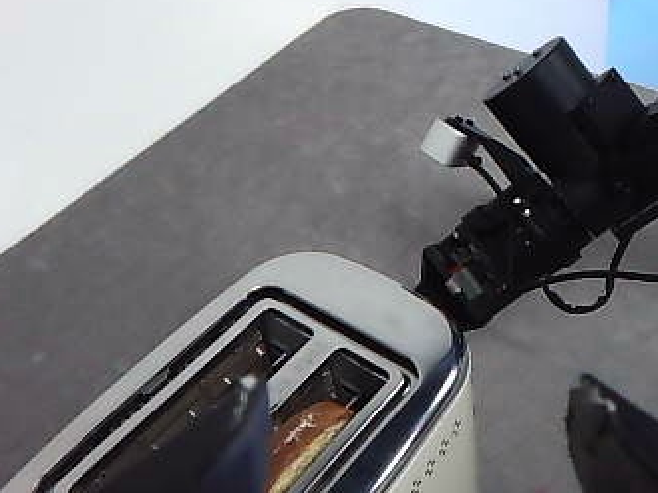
you're the gripper. is the bread less than 57 centimetres from your fingertips? -> Yes.
